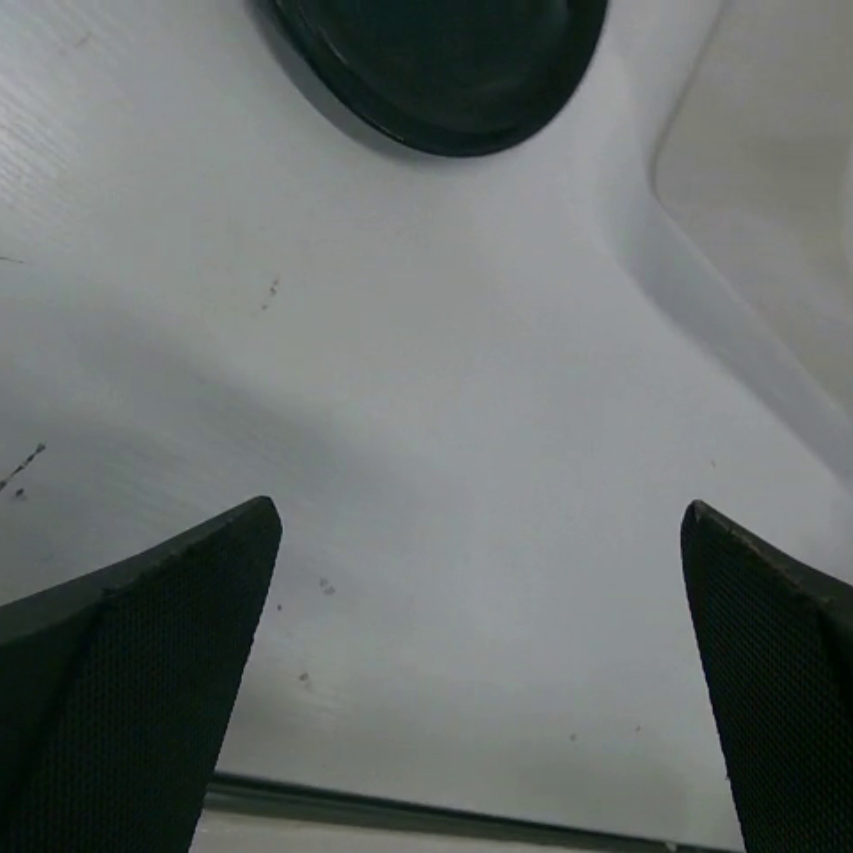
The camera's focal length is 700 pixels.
The distance separating the black plate at (441, 71) from the fingertips is 0.17 m.
